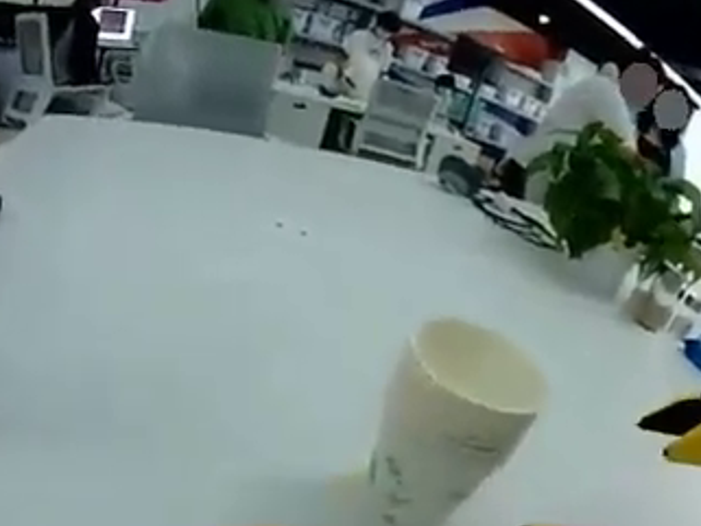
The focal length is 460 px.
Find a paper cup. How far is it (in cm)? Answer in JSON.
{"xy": [426, 439], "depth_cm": 20.2}
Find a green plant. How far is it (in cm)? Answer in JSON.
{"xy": [606, 197], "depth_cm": 71.9}
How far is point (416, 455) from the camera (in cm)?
21.0
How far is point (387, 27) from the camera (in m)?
3.545
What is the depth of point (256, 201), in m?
0.656
